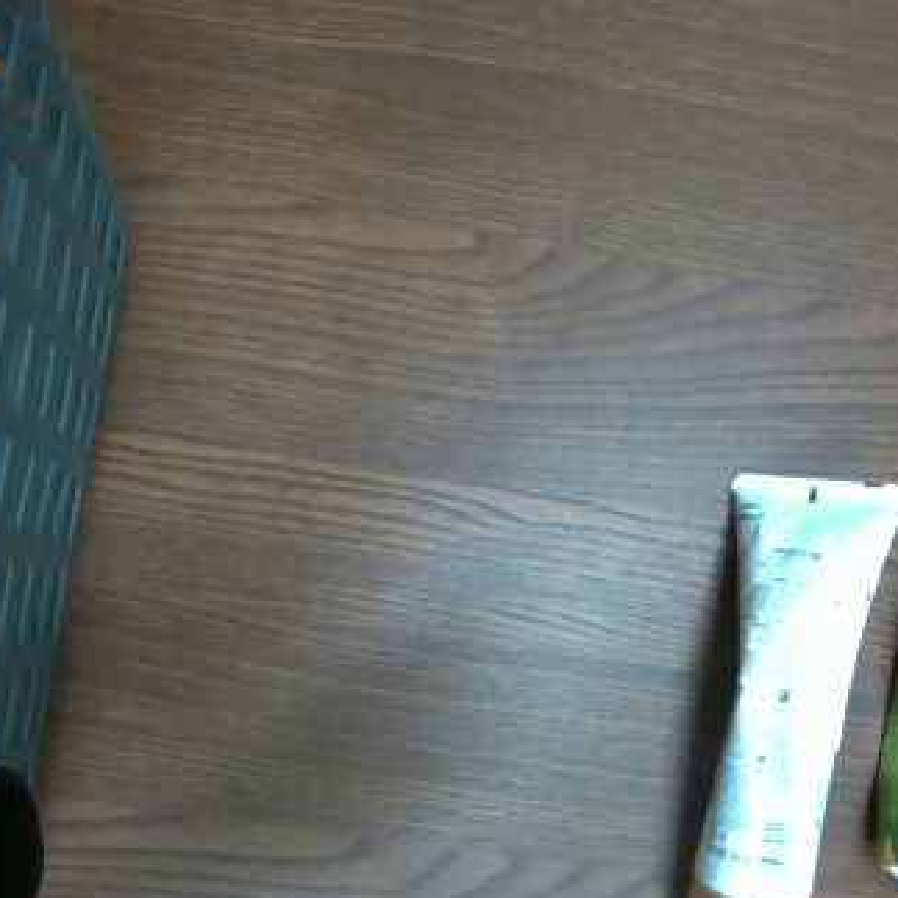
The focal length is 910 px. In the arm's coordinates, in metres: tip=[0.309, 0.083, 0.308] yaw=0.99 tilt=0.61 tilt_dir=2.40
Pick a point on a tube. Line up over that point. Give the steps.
Tube: at (813, 524)
Spot straight below the gripper: (416, 676)
Error right in the picture ≈ 0.173 m
Error up in the picture ≈ 0.068 m
Picture right, in the arm's axes = (cos(yaw), sin(yaw)) = (cos(0.99), sin(0.99)) = (0.549, 0.836)
Picture up, in the arm's axes = (-sin(yaw), cos(yaw)) = (-0.836, 0.549)
Move = error right * picture right + error up * picture up = 0.173 * (0.549, 0.836) + 0.068 * (-0.836, 0.549) = (0.038, 0.182) m
New position = tip + move = (0.309, 0.083) + (0.038, 0.182) = (0.347, 0.265) m
Distance to move = sqrt(0.038^2 + 0.182^2) = 0.186 m
Lined up before moving (within 0.02 m)? 0.186 >= 0.02, so no
